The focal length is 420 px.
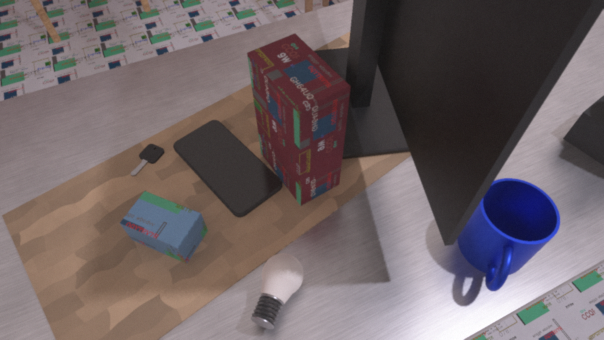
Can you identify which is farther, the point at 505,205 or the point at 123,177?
the point at 123,177

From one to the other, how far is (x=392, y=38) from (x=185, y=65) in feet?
1.162

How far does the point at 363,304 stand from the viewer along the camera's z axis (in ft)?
1.451

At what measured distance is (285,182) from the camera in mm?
521

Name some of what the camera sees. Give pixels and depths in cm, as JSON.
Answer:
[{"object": "box", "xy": [165, 227], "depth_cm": 44.9}, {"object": "mug", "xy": [514, 219], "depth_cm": 48.2}, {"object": "key", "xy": [148, 157], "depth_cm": 55.4}]

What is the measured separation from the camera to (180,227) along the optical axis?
1.471 ft

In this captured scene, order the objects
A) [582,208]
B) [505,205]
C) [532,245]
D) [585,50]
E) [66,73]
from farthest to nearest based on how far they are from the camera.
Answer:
[66,73] → [585,50] → [582,208] → [505,205] → [532,245]

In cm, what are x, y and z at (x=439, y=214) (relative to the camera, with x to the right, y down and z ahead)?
(12.9, 4.1, 39.1)

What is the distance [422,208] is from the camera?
1.677ft

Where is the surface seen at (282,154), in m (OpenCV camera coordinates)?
(-0.022, -0.018, 0.477)

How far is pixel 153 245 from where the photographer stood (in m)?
0.467

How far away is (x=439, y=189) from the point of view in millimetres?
386

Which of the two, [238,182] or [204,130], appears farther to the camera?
[204,130]

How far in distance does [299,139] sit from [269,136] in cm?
8.8

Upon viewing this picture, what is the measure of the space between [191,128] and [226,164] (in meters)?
0.091

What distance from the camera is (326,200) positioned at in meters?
0.516

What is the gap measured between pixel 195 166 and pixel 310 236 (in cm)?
17.6

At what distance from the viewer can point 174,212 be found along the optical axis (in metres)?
0.460
